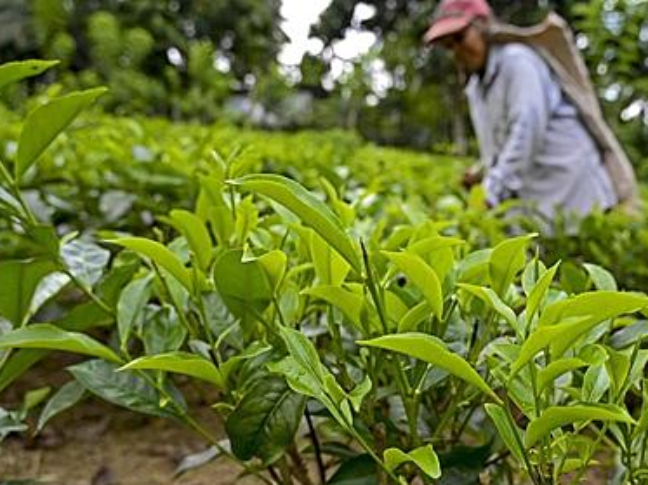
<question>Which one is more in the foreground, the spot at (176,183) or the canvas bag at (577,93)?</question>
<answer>spot at (176,183)</answer>
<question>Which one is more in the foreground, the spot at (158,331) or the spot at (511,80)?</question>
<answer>spot at (158,331)</answer>
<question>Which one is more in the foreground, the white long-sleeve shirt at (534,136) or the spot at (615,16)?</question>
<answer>white long-sleeve shirt at (534,136)</answer>
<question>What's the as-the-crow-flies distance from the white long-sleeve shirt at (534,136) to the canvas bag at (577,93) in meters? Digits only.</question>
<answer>0.43</answer>
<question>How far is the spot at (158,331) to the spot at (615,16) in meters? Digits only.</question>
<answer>4.88</answer>
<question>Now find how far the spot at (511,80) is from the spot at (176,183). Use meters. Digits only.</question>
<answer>1.49</answer>
